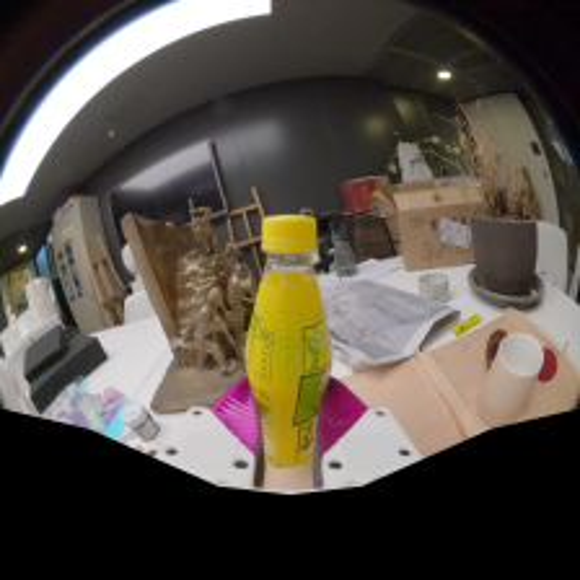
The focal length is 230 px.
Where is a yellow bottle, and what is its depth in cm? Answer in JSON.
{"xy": [288, 358], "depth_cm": 10.5}
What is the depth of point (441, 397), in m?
0.236
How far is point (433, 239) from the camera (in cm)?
63.9
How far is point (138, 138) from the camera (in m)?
1.842
